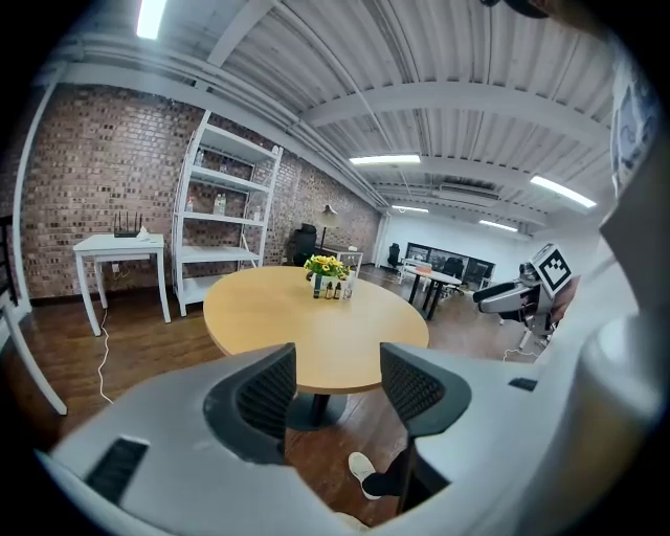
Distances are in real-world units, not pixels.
> I'm wondering how far point (399, 261) is from point (265, 148).
Just about 5.61 meters.
> How far does point (370, 288) lie from the point of view of this shot?
Maybe 1.04 meters.
> From the camera's viewpoint, is point (265, 148) closer in than point (229, 136)? (yes/no)
No.
> Give the depth of point (484, 302) relative to the camera.
It's about 0.23 meters away.
